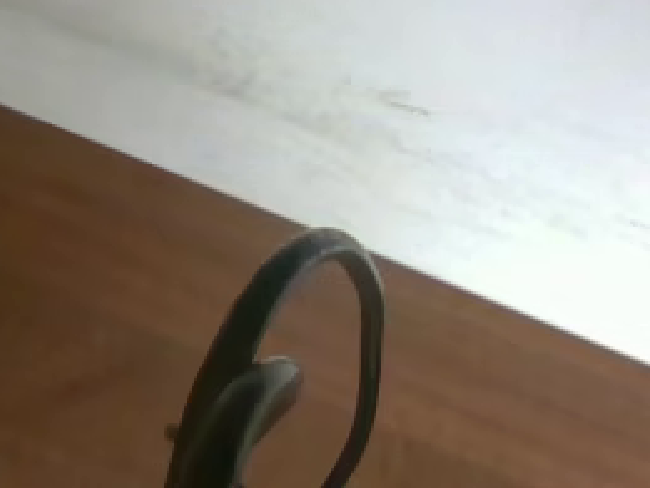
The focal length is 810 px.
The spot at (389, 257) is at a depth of 73 centimeters.
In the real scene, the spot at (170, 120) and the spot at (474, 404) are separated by 34 centimeters, point to point.
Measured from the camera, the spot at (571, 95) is 54 centimeters away.
